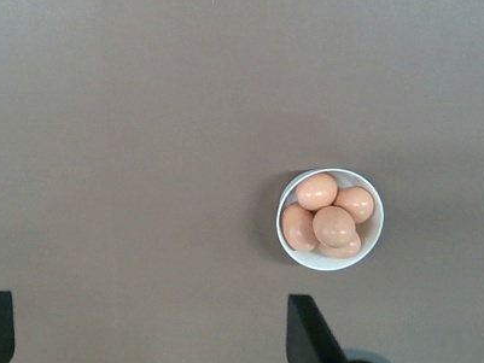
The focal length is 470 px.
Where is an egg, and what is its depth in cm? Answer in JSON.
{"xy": [296, 220], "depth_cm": 51.4}
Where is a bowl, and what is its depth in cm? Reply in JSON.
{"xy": [368, 229], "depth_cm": 52.3}
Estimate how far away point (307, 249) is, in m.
0.515
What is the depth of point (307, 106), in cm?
53.9
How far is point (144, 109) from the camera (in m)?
0.539
